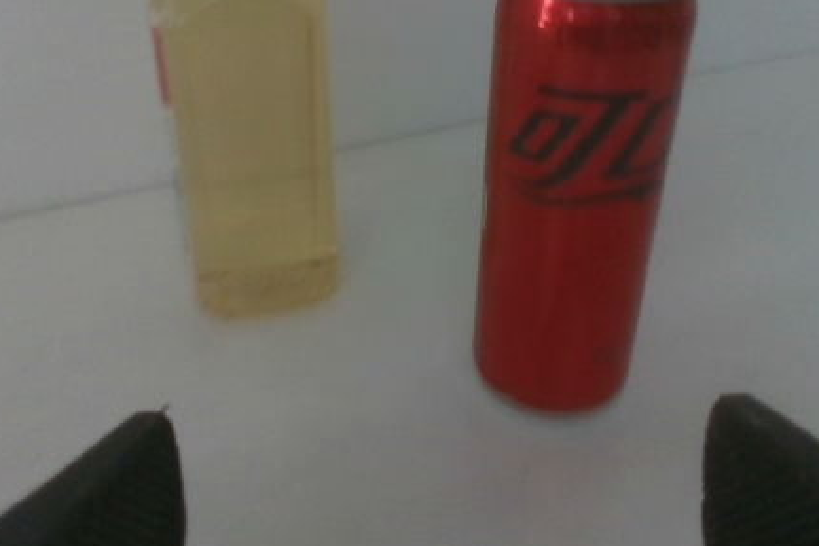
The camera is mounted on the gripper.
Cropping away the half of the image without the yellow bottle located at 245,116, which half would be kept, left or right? left
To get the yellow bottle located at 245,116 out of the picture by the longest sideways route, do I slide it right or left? right
